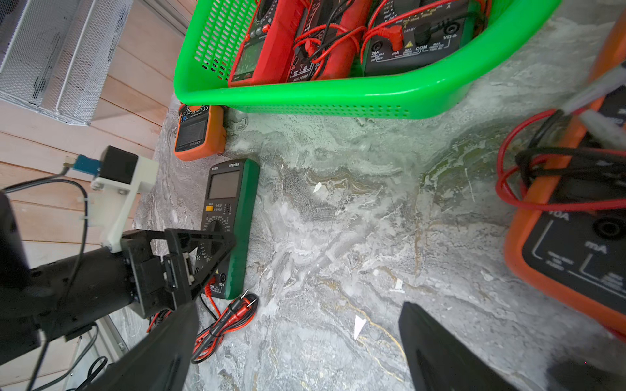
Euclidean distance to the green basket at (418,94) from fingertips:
0.119 m
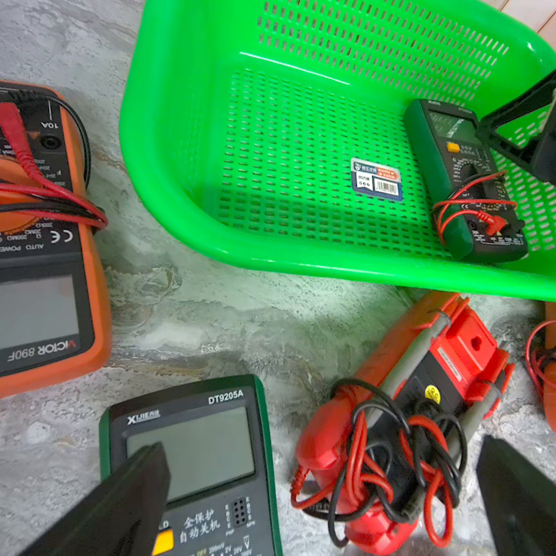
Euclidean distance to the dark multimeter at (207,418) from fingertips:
0.115 m
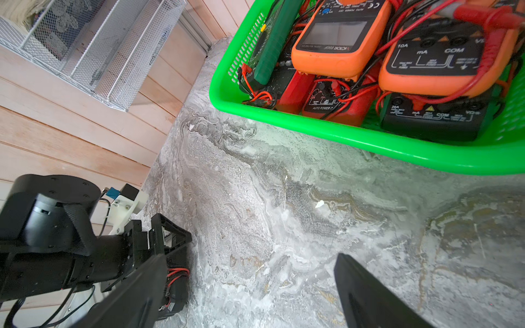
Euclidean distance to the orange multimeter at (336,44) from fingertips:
0.210 m
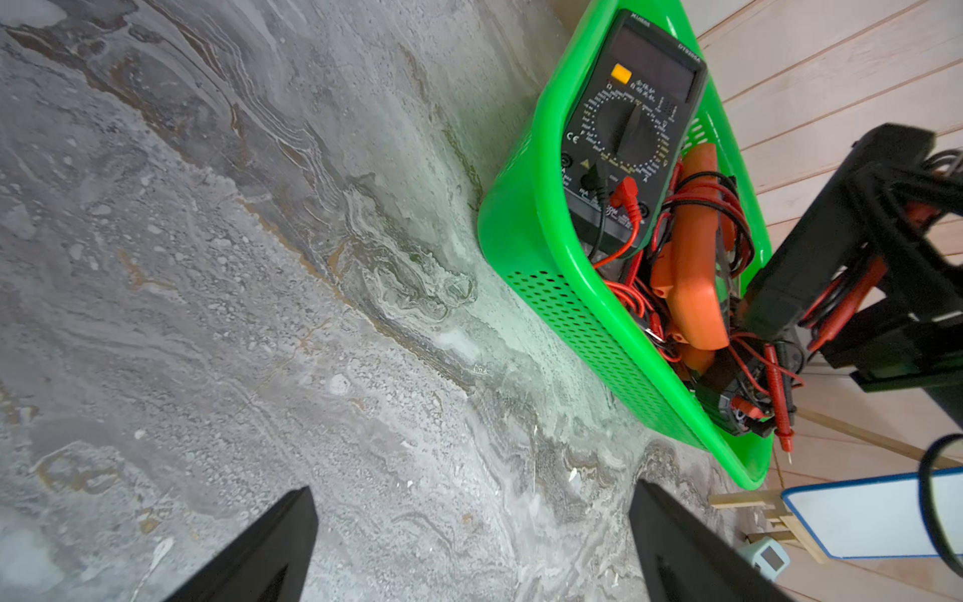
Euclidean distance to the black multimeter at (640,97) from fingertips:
0.245 m
